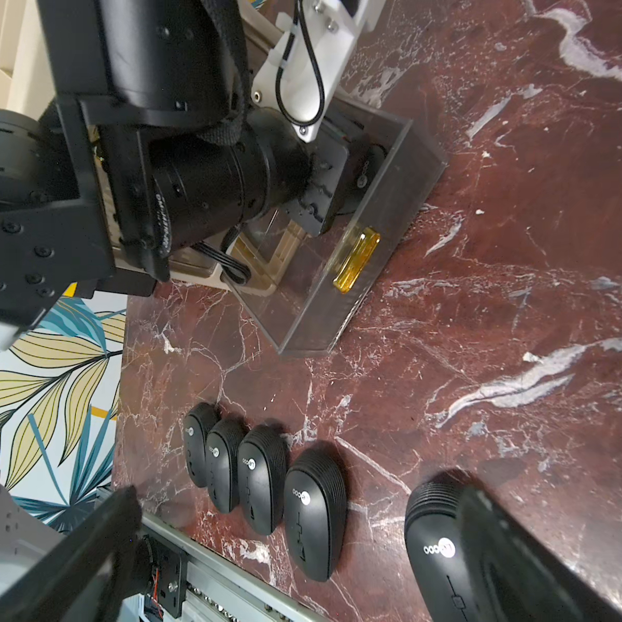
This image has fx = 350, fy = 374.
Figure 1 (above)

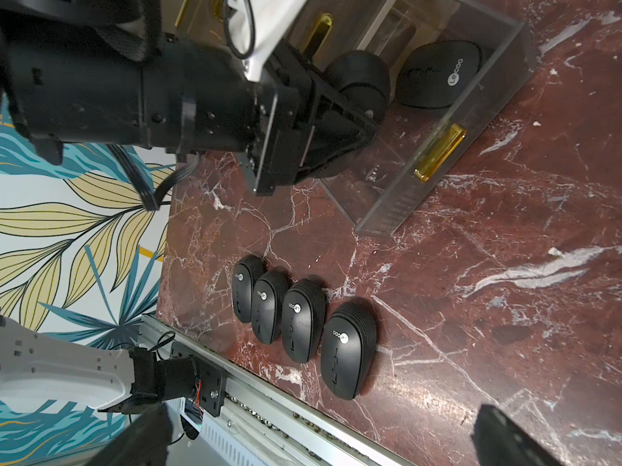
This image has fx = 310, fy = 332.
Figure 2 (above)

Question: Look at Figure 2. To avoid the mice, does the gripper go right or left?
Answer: Left

